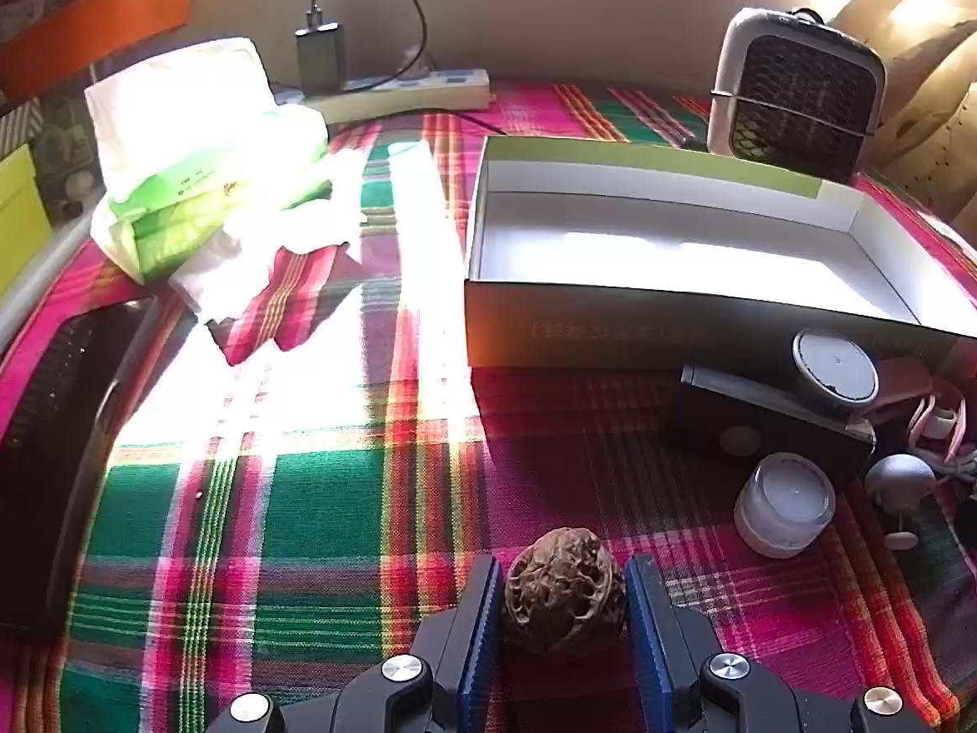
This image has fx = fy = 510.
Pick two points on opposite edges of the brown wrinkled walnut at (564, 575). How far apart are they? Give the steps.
Real span ≈ 2.9 cm
Endpoints: (564, 527), (564, 656)
Span in pixels = 656 - 527 = 129 px
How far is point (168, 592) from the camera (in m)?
0.112
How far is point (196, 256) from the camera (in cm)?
19.2
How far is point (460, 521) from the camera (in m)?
0.139
